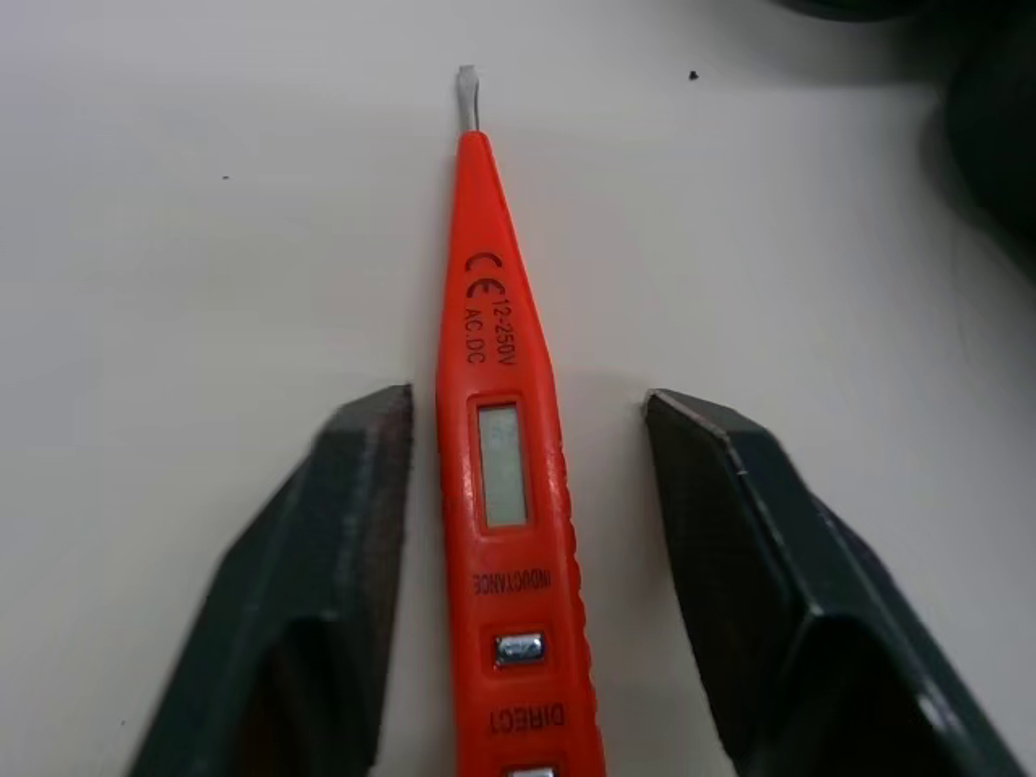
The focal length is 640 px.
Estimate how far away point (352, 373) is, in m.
0.100
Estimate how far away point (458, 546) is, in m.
0.086
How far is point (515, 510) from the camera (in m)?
0.087
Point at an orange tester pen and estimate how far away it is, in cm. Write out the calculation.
Pixel: (504, 470)
Edges: (437, 428), (558, 420)
Apparent span = √((558 − 437)² + (428 − 420)²) = 121 px
Real span ≈ 1.8 cm
Depth = focal length × real span / apparent span = 640 × 1.8 / 121 = 9.5 cm
